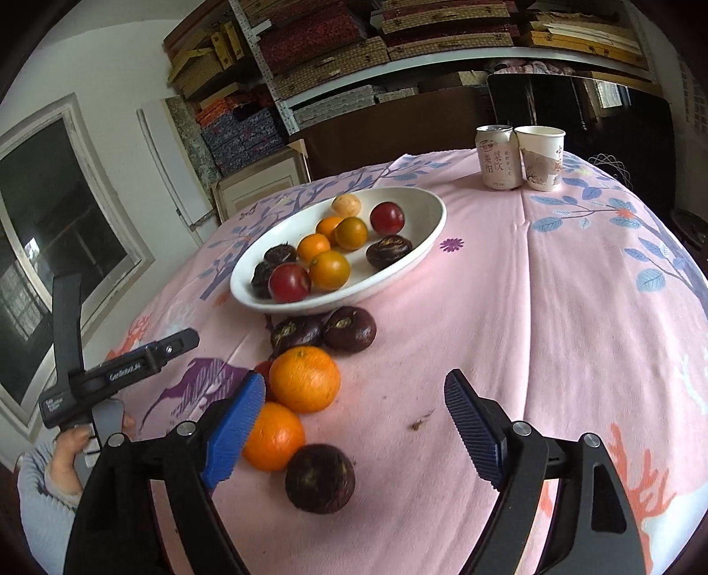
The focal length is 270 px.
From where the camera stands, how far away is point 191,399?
0.224 metres

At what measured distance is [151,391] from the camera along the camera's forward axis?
0.253 m

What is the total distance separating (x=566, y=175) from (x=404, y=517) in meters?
0.456

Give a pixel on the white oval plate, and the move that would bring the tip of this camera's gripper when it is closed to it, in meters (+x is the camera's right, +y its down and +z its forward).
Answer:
(425, 212), offset (0.078, -0.139, 0.167)

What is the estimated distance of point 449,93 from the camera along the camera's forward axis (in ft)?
2.631

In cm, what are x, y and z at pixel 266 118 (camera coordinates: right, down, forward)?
(-47.3, -96.1, 114.1)

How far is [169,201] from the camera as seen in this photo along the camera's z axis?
1.163m

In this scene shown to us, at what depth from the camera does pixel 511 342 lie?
162 mm

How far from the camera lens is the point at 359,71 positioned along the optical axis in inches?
33.13

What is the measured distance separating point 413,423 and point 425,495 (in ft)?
0.150

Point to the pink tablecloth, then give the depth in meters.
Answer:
(553, 310), 0.162 meters

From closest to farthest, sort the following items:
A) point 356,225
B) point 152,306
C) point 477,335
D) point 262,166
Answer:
1. point 477,335
2. point 356,225
3. point 152,306
4. point 262,166

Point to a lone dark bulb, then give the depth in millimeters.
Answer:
(320, 479), 118 millimeters

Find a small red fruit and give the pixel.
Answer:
(264, 369)

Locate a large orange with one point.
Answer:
(305, 378)

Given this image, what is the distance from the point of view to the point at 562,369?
0.130m

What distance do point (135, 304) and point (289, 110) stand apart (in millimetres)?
1197

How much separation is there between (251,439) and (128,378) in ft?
0.342

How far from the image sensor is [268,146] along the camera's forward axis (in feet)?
4.092

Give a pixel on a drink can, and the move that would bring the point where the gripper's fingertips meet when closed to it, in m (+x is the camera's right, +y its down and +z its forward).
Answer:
(498, 157), offset (0.190, -0.230, 0.164)

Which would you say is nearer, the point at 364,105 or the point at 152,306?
the point at 152,306

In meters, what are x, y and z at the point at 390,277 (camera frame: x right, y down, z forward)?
(0.026, -0.019, 0.207)

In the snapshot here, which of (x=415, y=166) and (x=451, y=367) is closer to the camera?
(x=451, y=367)
